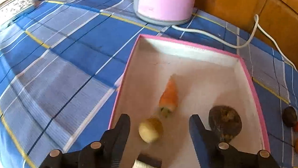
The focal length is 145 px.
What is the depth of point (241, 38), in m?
0.34
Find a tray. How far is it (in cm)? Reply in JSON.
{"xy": [191, 53], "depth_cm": 23.3}
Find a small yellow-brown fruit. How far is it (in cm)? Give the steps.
Location: (150, 129)
Endpoints: (139, 136), (161, 124)
Size in pixels = sqrt((161 - 139)**2 + (136 - 124)**2) = 25 px
True size ~ 2.5 cm
Distance from the camera = focal length * true size / size in pixels = 145 * 2.5 / 25 = 14.5 cm
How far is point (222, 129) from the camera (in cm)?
14.4
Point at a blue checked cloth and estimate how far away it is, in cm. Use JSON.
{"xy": [49, 65], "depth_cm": 19.0}
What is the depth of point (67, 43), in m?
0.23
